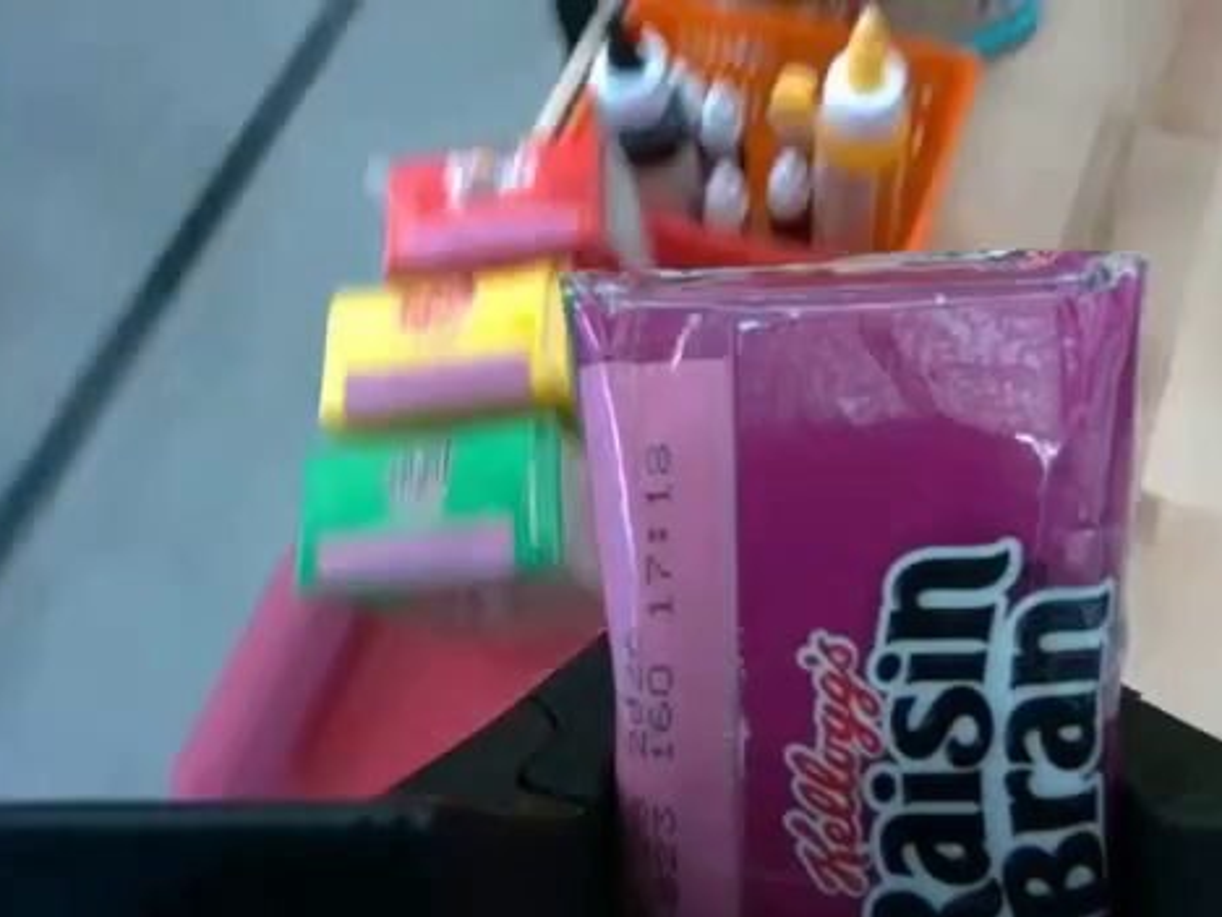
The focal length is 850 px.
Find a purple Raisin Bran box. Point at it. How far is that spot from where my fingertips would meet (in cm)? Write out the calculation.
Where the fingertips would meet: at (809, 626), depth ~ 11.0 cm
Purple Raisin Bran box: at (860, 419), depth ~ 5.8 cm
Ahead = object depth - fingertip depth = 5.8 - 11.0 = -5.2 cm
Right of the fingertips ~ -0.1 cm
Down from the fingertips ~ -2.3 cm
Straight-line distance = sqrt(ahead**2 + right**2 + down**2) = sqrt((-5.2)**2 + (-0.1)**2 + (-2.3)**2) = 5.7 cm
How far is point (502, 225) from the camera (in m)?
0.25
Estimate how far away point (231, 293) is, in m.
1.21
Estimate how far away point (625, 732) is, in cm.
6.1
